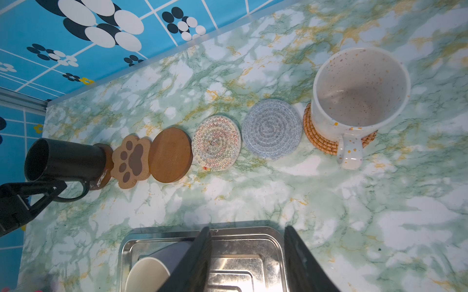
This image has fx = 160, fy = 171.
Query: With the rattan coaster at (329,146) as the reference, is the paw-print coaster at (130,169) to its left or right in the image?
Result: left
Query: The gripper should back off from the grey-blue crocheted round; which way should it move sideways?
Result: left
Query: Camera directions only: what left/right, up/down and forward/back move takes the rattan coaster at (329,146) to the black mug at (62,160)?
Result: left: 49.9 centimeters / down: 2.8 centimeters / forward: 6.8 centimeters
